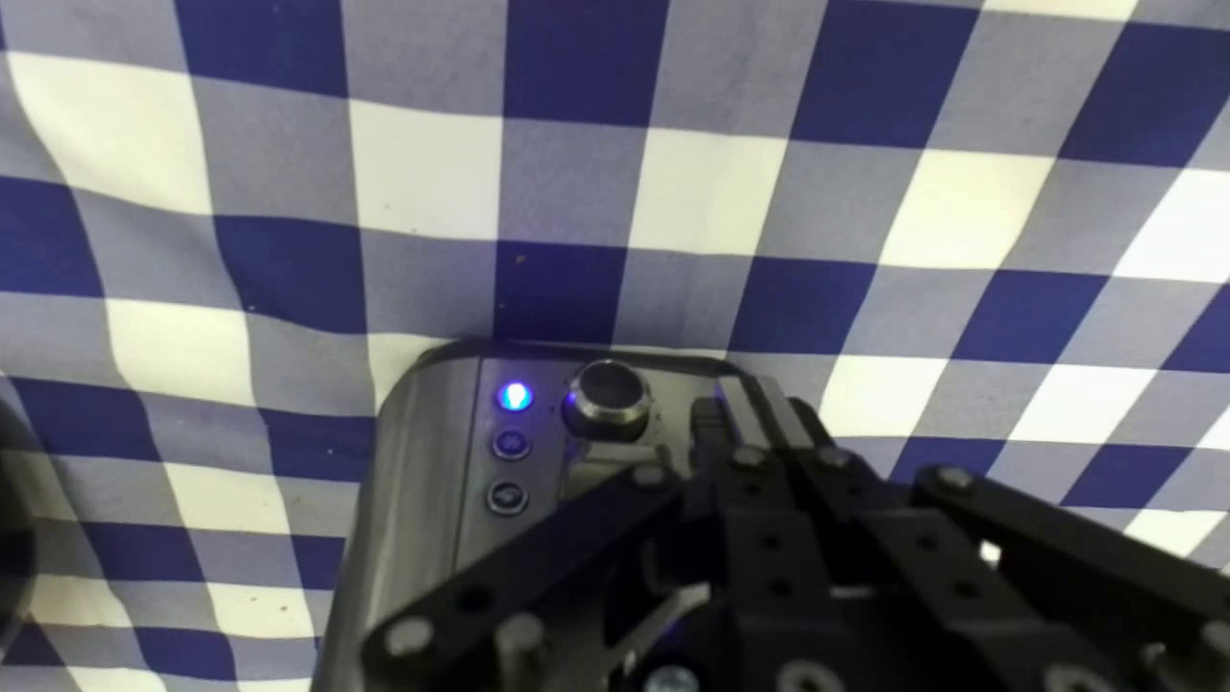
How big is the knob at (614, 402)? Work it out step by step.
Actual span ≈ 2.5 cm
Edge pixels: (568, 392), (649, 410)
Apparent span = √((649 − 568)² + (410 − 392)²) = 83 px
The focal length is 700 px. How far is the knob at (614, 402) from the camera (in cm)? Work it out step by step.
Depth = focal length × actual span / apparent span = 700 × 2.5 / 83 = 21.1 cm
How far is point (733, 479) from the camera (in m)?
0.123
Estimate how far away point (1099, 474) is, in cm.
31.0
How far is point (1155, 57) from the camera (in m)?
0.205
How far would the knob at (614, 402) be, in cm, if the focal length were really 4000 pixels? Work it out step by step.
Depth = focal length × actual span / apparent span = 4000 × 2.5 / 83 = 120.5 cm
